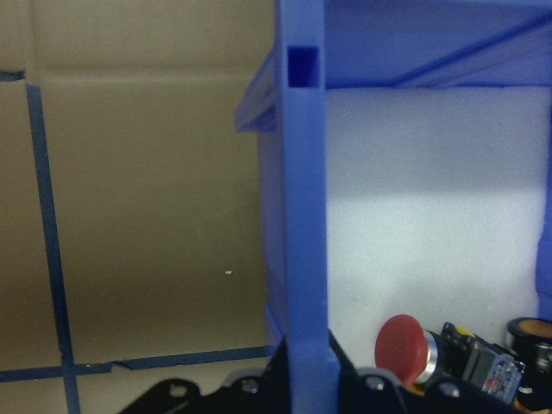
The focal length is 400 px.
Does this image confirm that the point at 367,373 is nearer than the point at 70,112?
Yes

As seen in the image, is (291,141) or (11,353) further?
(11,353)

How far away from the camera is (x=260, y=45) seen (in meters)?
0.317

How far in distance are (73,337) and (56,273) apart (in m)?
0.056

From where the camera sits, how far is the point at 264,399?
106mm

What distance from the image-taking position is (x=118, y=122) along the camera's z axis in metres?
0.312

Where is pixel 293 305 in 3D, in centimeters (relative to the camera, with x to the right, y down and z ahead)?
(0.4, 2.8, 11.3)

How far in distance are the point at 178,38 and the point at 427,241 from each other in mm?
249

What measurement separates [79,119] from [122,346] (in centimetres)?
18.8

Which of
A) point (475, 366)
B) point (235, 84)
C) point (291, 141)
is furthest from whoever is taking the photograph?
point (235, 84)

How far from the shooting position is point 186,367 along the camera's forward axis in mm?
344

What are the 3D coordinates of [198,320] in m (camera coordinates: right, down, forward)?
(-0.069, 0.097, 0.340)

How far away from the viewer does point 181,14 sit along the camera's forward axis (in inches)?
12.13

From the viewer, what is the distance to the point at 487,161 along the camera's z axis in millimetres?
305

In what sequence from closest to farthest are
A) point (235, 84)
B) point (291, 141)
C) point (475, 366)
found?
point (291, 141) → point (475, 366) → point (235, 84)

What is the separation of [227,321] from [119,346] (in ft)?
0.301

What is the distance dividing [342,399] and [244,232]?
0.234m

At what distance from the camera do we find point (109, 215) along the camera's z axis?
320 mm

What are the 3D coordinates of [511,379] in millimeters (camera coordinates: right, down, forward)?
(157, 117, 268)

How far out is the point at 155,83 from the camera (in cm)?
31.1

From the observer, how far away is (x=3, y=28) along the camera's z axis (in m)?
0.293

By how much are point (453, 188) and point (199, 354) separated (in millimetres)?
250

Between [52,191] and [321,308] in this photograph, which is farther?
[52,191]
